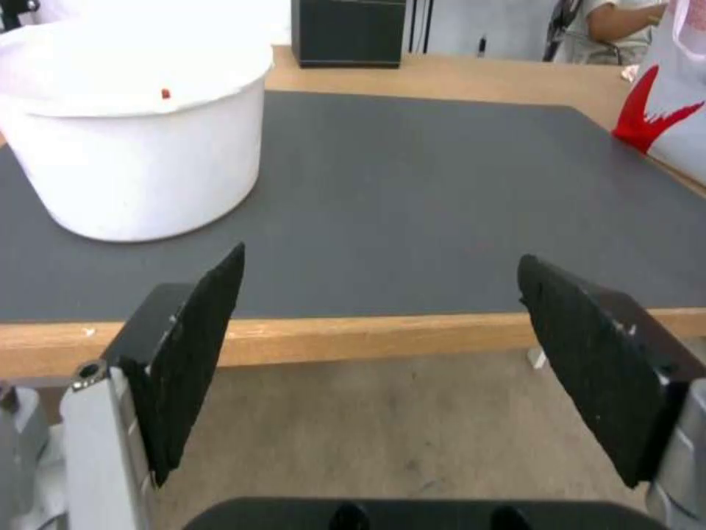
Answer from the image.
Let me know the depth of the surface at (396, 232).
330 mm
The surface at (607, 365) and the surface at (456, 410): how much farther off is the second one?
1044 mm
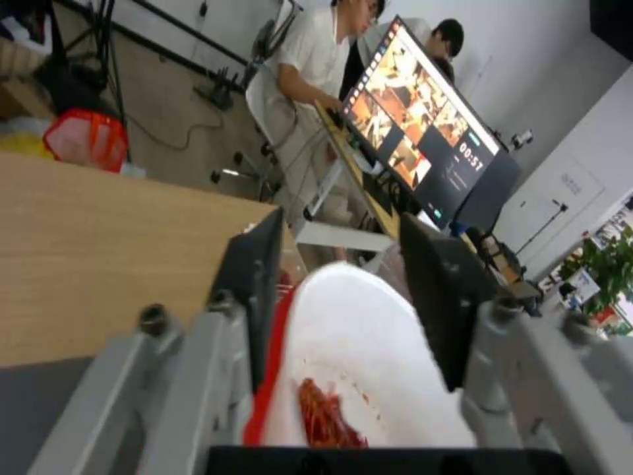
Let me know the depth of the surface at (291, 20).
2044 mm
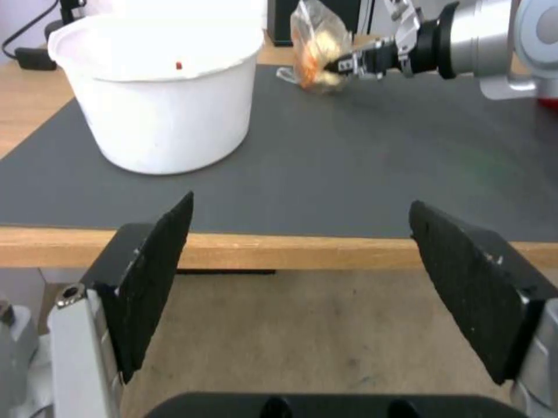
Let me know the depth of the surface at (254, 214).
280 mm
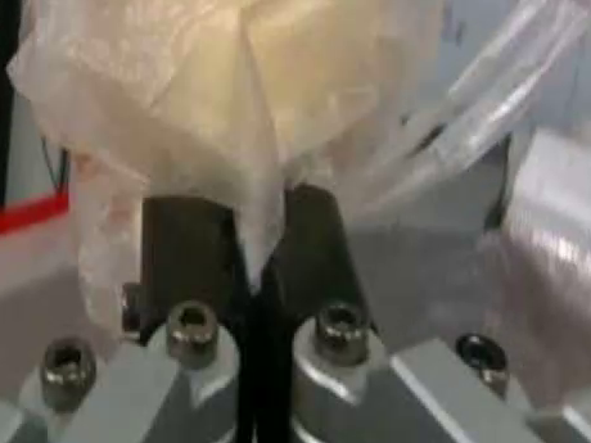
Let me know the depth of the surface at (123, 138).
117 mm
